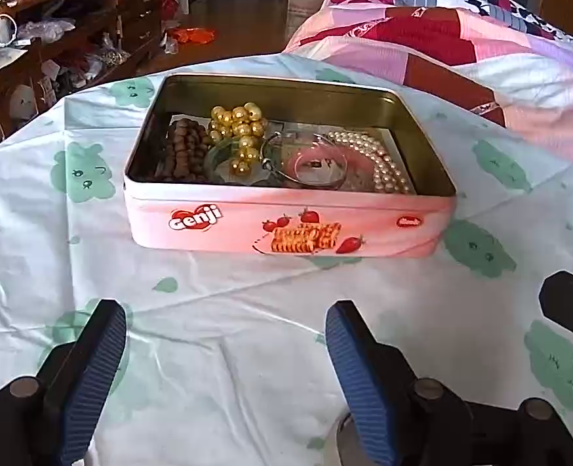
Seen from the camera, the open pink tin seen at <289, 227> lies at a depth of 22.9 cm.
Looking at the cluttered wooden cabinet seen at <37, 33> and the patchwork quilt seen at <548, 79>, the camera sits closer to the patchwork quilt.
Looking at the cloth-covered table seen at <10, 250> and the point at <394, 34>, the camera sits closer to the cloth-covered table seen at <10, 250>.
